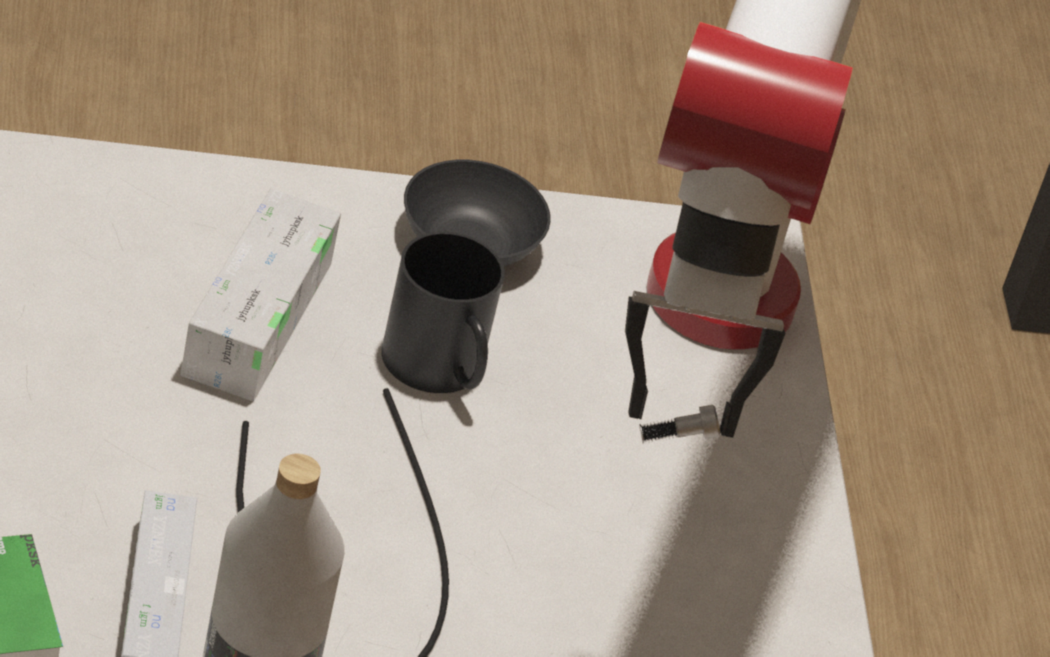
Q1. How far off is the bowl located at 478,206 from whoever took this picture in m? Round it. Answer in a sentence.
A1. Along the camera's viewing axis, the bowl located at 478,206 is 3.1 m out.

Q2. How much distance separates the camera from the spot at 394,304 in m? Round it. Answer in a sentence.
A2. The camera is separated from the spot at 394,304 by 2.9 m.

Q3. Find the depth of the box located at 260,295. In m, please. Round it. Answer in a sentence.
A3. The box located at 260,295 is at a depth of 2.8 m.

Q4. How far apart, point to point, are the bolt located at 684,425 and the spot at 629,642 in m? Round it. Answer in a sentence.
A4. Measured point to point, the bolt located at 684,425 and the spot at 629,642 are 0.3 m apart.

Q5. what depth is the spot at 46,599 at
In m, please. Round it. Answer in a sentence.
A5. The depth of the spot at 46,599 is 2.6 m.

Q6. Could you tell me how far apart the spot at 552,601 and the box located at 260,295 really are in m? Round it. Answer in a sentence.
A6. Taking depth into account, the spot at 552,601 and the box located at 260,295 are 0.4 m apart.

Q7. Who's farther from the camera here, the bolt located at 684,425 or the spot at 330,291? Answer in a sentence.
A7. Of the pair the bolt located at 684,425 and the spot at 330,291, the one farther out is the spot at 330,291.

